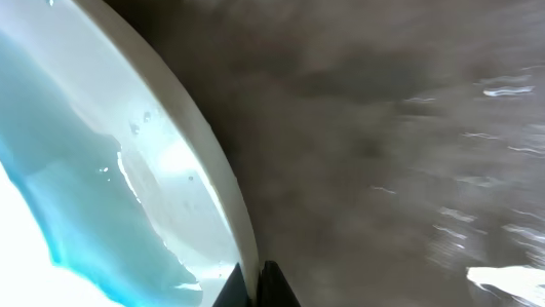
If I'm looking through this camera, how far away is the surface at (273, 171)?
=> About 116 mm from the camera.
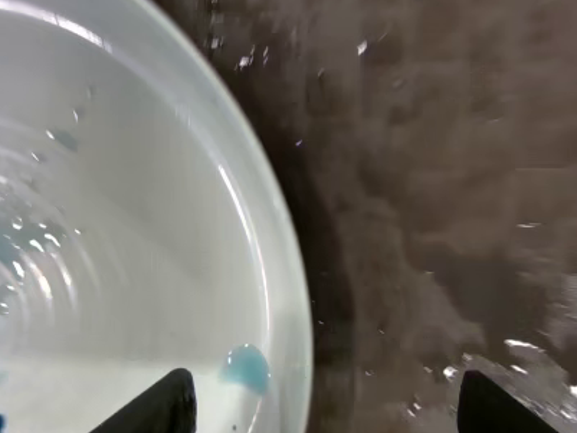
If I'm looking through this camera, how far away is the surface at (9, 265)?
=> About 125 mm from the camera.
